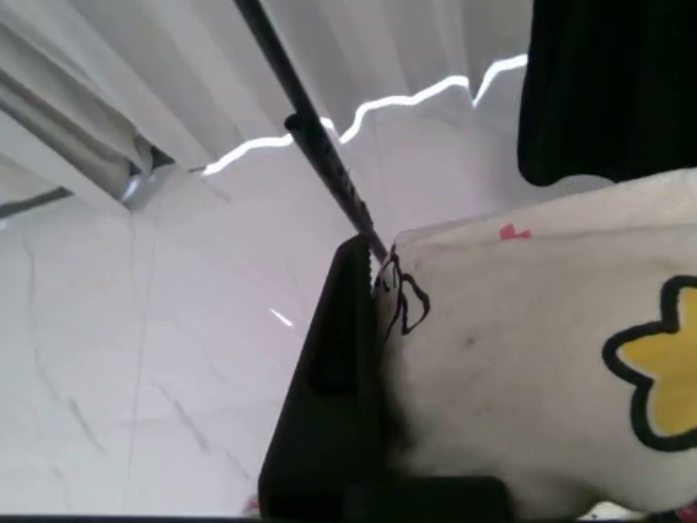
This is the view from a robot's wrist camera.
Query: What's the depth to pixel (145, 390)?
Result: 1.33 m
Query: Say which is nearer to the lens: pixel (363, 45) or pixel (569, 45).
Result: pixel (569, 45)
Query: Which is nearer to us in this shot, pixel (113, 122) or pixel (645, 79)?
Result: pixel (645, 79)
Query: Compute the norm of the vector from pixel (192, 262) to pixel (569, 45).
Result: 1.22 m
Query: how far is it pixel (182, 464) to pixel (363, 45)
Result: 1.23 m
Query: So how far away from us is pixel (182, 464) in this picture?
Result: 1.20 m
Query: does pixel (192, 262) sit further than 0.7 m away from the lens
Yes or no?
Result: yes
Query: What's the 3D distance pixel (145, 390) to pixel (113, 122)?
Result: 0.84 m
